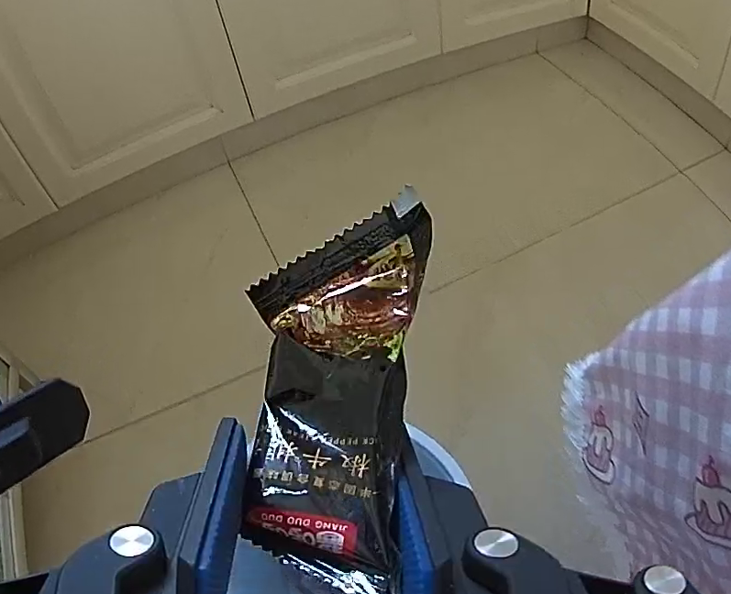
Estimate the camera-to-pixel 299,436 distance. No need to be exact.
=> 118 millimeters
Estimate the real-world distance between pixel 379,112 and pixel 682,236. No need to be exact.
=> 660 millimeters
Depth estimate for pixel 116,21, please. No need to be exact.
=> 784 millimeters
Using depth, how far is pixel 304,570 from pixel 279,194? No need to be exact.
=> 988 millimeters
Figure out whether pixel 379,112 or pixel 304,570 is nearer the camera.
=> Pixel 304,570
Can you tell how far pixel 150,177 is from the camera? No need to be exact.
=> 1053 millimeters
